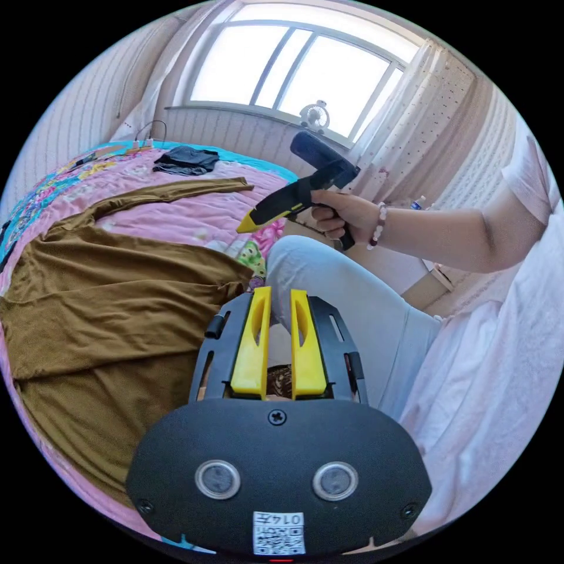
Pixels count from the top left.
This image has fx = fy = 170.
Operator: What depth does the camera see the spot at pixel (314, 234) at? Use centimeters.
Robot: 176.2 cm, roughly.
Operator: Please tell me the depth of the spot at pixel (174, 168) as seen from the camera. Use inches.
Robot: Roughly 18.3 in from the viewpoint.
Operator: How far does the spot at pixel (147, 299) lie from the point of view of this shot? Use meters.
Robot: It's 0.188 m away.
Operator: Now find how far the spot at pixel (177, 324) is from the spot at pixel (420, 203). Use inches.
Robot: Looks like 55.3 in.
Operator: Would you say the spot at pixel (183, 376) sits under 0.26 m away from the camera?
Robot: yes
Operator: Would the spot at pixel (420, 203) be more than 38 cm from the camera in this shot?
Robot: yes
